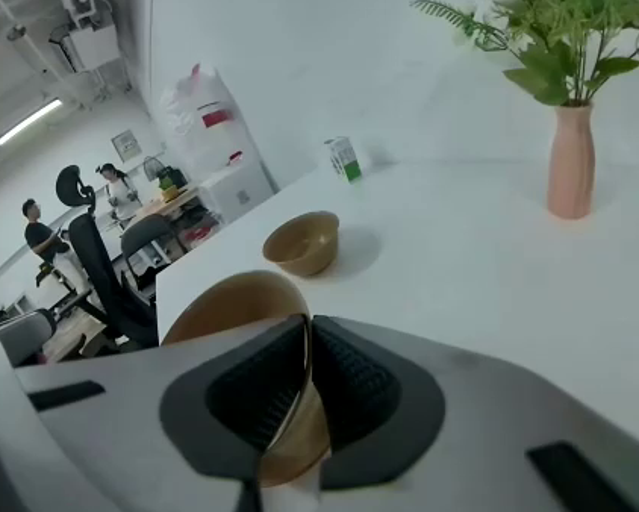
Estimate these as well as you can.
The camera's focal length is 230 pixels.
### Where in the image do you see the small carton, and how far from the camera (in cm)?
(341, 156), 48.1 cm

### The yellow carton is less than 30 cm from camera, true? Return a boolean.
I'd need a view that shows the yellow carton, and this one doesn't.

